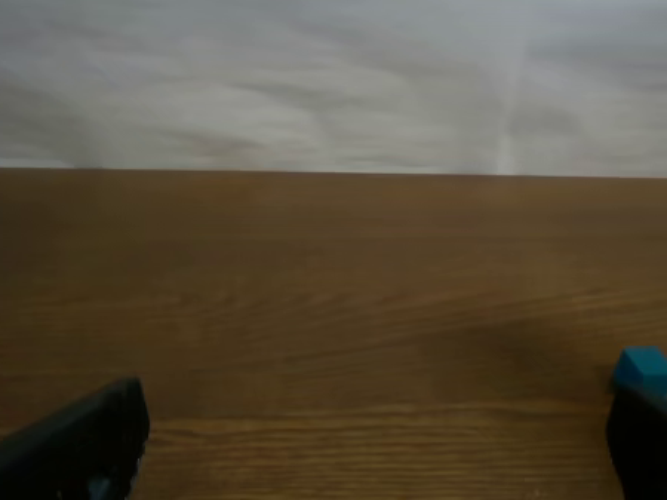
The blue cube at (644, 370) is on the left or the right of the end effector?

right

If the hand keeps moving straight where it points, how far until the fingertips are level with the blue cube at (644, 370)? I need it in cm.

18.6

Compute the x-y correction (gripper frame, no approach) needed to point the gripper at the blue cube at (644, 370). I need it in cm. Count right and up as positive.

[17.1, -15.0]

